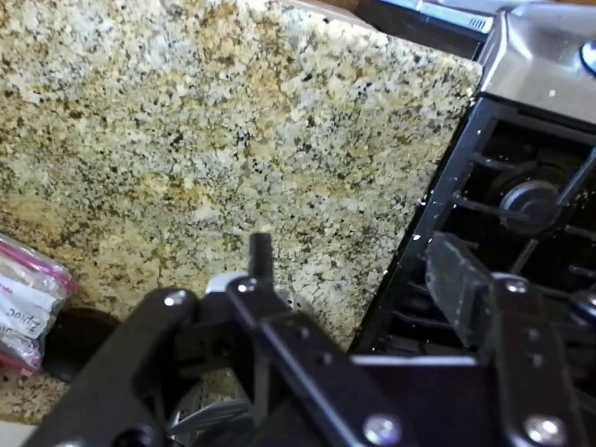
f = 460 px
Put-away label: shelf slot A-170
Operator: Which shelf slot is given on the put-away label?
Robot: The label gives shelf slot A-170.
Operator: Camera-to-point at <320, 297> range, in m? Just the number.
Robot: 0.713
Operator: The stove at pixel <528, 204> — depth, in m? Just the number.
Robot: 0.648
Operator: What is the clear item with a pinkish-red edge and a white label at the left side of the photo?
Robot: It is a clear plastic bag.
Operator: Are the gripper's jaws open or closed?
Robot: The gripper is open, with a wide gap between its jaws.
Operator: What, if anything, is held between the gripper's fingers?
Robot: The gripper doesn't appear to be holding anything.
